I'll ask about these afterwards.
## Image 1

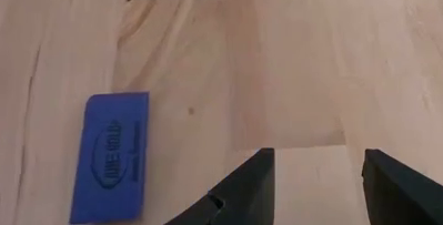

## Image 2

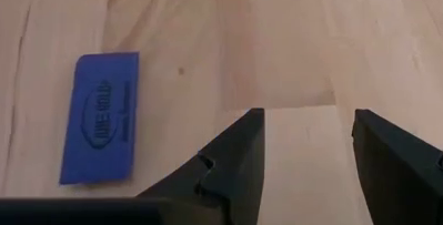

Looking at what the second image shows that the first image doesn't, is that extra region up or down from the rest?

down

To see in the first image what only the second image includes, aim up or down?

down

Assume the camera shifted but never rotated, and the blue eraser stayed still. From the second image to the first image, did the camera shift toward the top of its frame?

yes

